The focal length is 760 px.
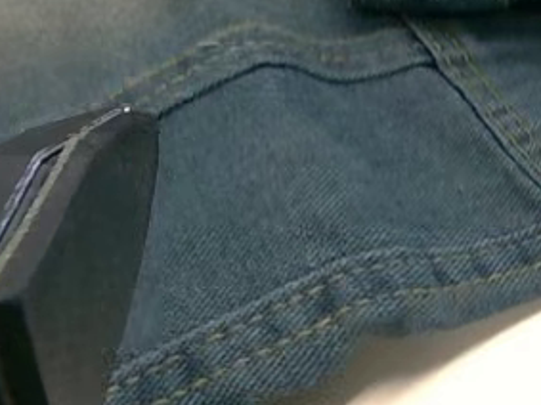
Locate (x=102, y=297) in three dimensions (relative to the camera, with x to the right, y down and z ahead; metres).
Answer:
(-0.017, 0.009, 0.080)

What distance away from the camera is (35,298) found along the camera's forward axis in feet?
0.212

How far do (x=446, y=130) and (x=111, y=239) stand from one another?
0.338 ft

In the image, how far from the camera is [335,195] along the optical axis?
0.504 ft

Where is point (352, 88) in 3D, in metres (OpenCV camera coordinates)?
(0.019, -0.027, 0.175)

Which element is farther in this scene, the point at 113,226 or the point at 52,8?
the point at 52,8

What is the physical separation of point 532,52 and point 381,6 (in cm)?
4.0

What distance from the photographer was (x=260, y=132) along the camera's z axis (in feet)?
0.543

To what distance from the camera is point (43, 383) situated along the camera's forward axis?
0.066 m

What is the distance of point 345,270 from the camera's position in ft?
0.469

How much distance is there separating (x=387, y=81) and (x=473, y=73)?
0.84 inches

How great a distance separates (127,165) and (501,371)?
9.4cm

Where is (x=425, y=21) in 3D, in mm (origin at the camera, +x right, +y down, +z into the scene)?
(40, -46, 188)

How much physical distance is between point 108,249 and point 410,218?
0.268 ft

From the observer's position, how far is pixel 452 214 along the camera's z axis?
152mm

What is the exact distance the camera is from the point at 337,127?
0.166 meters

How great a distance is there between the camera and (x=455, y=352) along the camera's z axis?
152 millimetres

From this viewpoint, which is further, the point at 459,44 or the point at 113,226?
the point at 459,44

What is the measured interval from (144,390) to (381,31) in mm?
106

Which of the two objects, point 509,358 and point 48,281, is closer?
point 48,281

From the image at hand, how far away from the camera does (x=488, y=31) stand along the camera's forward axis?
0.606ft
